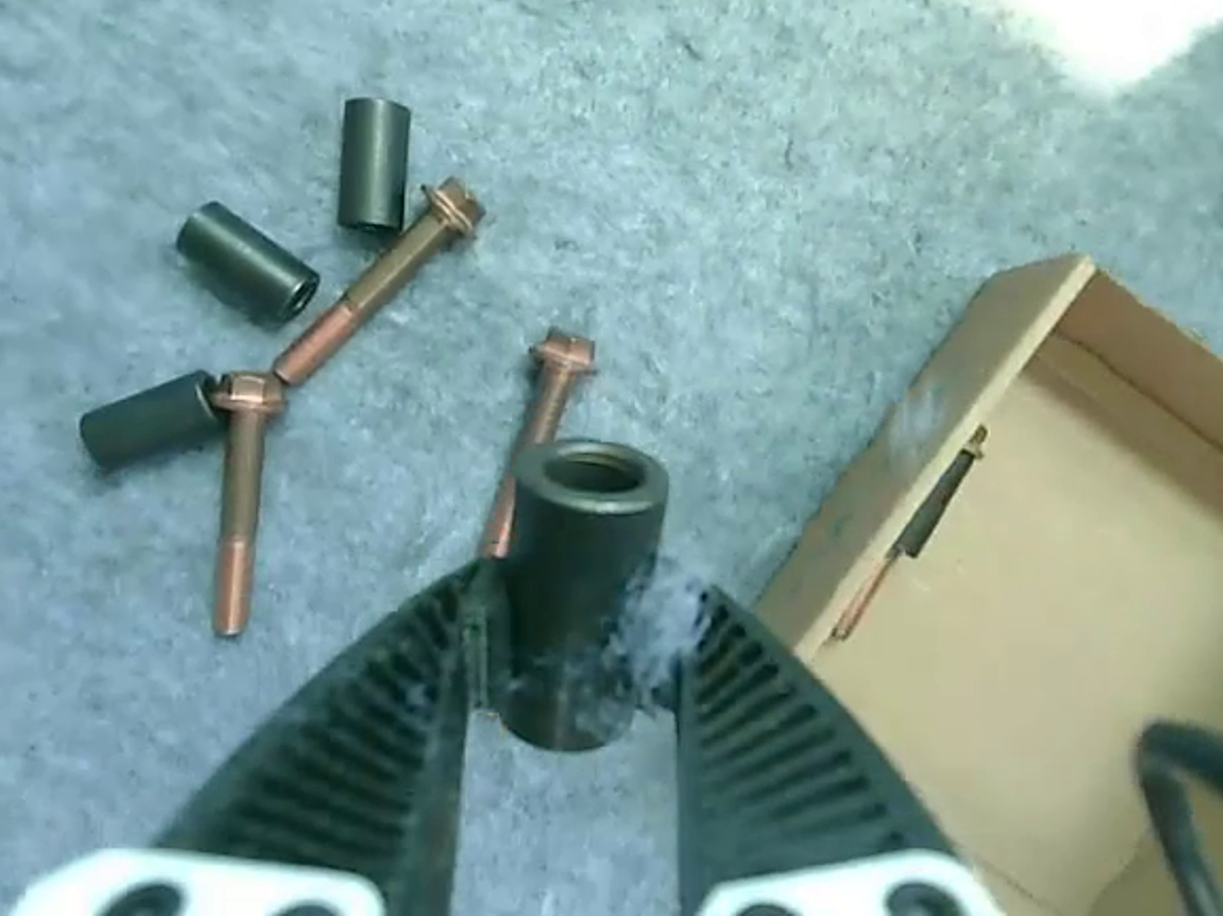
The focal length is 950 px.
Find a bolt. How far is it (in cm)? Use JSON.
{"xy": [250, 396], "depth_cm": 25.8}
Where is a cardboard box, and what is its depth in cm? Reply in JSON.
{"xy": [1088, 597], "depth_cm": 29.2}
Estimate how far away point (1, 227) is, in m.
0.265
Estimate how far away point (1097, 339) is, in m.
0.277
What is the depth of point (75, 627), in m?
0.271
